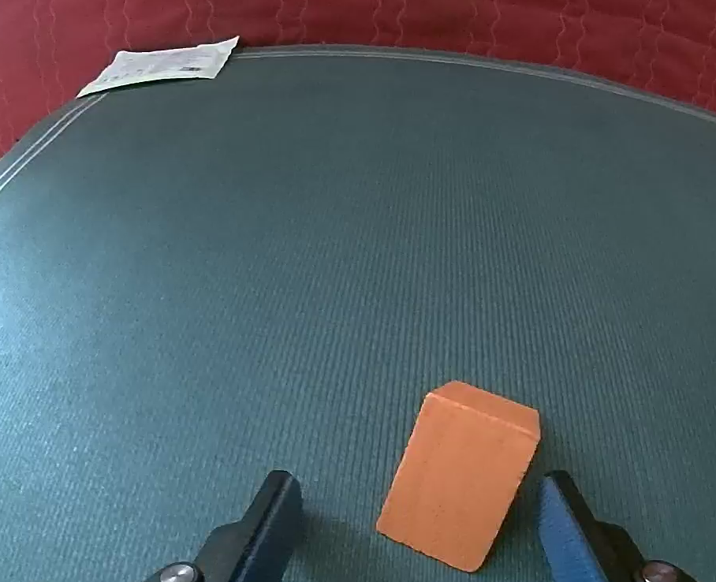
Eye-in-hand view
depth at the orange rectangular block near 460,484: 11.2 cm
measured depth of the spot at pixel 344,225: 22.9 cm
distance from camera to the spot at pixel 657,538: 11.2 cm
